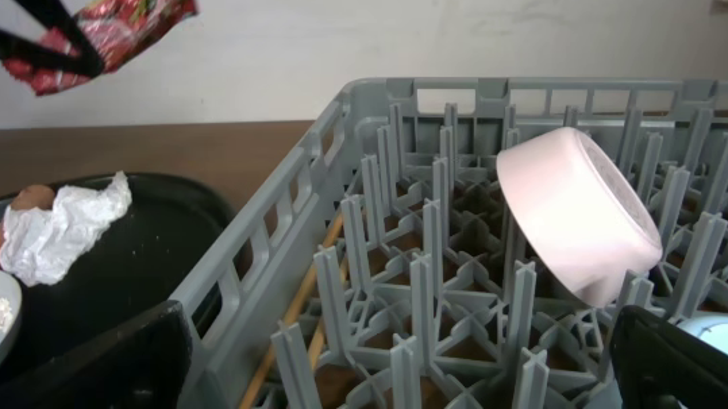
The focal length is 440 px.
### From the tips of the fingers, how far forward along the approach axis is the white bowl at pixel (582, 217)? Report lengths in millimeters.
137 mm

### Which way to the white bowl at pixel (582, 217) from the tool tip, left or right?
right

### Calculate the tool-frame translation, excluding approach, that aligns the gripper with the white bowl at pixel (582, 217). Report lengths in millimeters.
right 104 mm, then down 57 mm

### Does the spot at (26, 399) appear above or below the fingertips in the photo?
below

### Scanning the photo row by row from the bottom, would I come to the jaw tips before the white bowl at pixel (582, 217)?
yes

